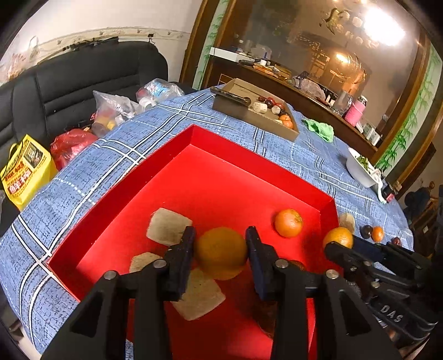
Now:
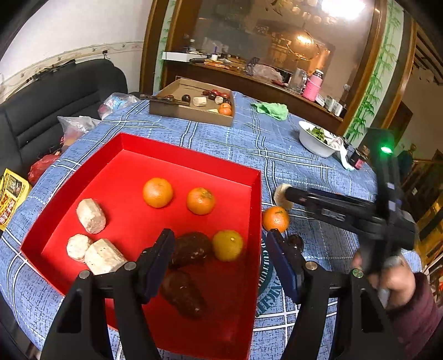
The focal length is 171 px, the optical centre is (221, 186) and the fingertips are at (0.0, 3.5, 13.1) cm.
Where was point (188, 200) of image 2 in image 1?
[279, 221]
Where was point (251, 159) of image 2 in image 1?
[318, 182]
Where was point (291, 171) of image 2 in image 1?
[346, 199]
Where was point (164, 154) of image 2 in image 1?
[242, 161]
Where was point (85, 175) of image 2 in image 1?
[151, 168]
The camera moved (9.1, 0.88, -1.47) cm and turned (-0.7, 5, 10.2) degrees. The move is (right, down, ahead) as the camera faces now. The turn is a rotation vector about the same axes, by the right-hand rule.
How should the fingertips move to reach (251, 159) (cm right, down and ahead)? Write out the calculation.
Match in image 1: (318, 182)
Lens distortion: too large to triangulate
Estimated depth ≈ 29.9 cm
Right of the camera ≈ 5.4 cm
Down from the camera ≈ -4.9 cm
Offset = (right, down, depth) − fingertips = (5.4, -4.9, 29.9) − (0.0, 3.5, 13.1) = (5.4, -8.4, 16.8) cm
Between the fingers? no
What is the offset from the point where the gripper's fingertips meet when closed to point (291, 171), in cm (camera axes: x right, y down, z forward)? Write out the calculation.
Match in image 1: (346, 199)
Lens distortion: too large to triangulate
Estimated depth ≈ 30.7 cm
Right of the camera ≈ 13.5 cm
Down from the camera ≈ -3.0 cm
Offset = (right, down, depth) − fingertips = (13.5, -3.0, 30.7) − (0.0, 3.5, 13.1) = (13.5, -6.5, 17.6) cm
Between the fingers? no
